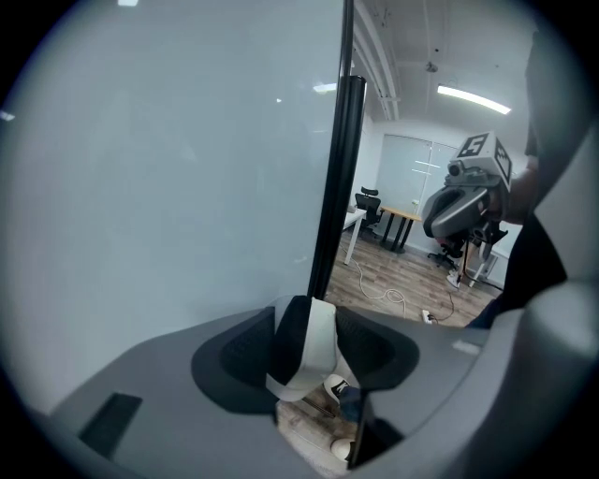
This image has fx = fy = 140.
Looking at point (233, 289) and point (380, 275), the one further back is point (380, 275).
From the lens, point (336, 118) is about 0.101 m away.
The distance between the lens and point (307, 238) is 0.129 m.
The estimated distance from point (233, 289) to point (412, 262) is 2.825 m.
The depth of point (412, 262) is 2.065 m.
